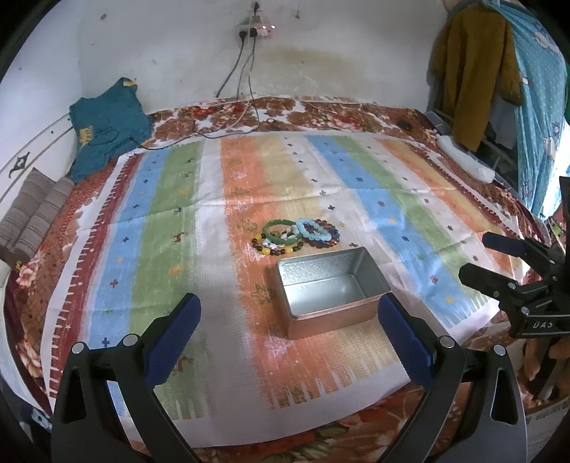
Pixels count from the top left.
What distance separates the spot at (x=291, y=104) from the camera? Roughly 941 millimetres from the viewpoint.
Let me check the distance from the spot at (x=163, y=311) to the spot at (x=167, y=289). Around 40 millimetres, point to point.
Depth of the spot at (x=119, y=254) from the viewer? The depth is 339 millimetres.
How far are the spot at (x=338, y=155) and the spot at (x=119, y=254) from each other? 684 millimetres or so.
